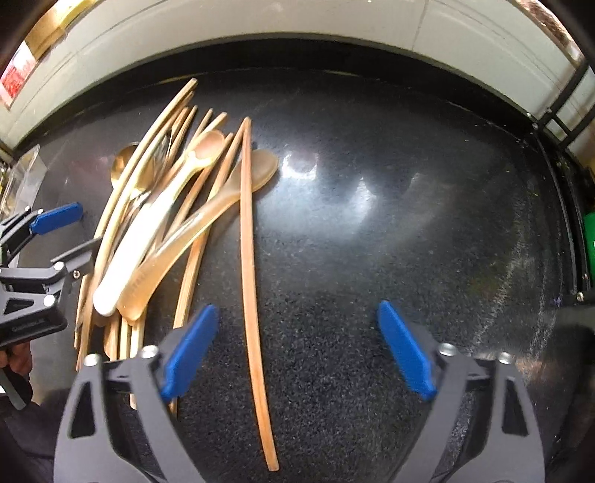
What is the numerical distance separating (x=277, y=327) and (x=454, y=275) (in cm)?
12.1

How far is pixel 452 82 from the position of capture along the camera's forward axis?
157mm

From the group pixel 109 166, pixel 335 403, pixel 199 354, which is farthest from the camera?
pixel 109 166

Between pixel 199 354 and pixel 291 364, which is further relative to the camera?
pixel 291 364

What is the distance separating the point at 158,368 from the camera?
6.0 centimetres

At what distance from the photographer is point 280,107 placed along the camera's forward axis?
0.562 feet

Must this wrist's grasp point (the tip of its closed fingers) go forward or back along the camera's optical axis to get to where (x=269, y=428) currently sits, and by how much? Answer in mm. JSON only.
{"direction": "back", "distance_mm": 29}

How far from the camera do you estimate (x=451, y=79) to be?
154 millimetres

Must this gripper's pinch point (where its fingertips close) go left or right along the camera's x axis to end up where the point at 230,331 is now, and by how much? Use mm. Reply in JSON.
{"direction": "left", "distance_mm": 41}

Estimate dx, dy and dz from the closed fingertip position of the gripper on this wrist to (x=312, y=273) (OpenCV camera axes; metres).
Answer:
(0.007, -0.020, 0.001)

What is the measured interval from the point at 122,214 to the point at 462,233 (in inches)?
9.53

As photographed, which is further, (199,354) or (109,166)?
(109,166)

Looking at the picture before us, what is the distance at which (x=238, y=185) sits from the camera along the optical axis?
0.447ft

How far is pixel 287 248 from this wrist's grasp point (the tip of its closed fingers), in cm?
3.5

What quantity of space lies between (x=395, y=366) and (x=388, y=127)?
17.9cm

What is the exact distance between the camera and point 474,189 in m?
0.148

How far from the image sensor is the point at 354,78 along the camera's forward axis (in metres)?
0.186

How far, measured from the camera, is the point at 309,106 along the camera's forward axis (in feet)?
0.562

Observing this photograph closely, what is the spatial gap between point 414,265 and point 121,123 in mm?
328

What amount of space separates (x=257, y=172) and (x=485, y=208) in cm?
18.5

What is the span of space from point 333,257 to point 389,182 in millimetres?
69

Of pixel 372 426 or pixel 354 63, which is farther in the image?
pixel 354 63

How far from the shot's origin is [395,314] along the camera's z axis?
9.6cm

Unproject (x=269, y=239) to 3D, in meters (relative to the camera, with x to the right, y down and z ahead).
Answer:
(-0.018, -0.003, 0.137)

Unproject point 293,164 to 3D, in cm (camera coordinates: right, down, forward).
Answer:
(-0.3, -5.5, 15.3)

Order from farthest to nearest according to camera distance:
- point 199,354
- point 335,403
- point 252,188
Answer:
point 252,188
point 335,403
point 199,354

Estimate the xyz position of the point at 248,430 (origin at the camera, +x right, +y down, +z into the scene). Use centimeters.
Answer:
(-3.0, 11.3, 10.2)
